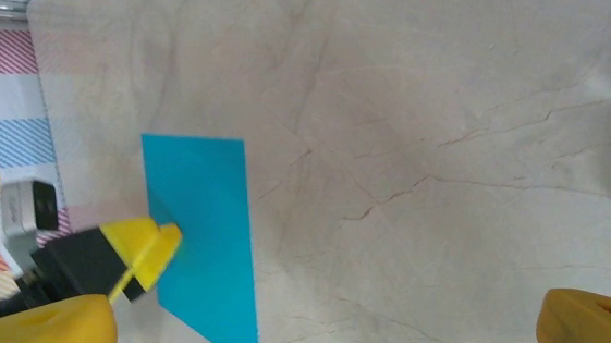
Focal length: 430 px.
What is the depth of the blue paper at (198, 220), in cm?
40.0
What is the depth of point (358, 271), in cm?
24.7
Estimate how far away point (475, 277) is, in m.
0.194
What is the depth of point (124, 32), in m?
0.448
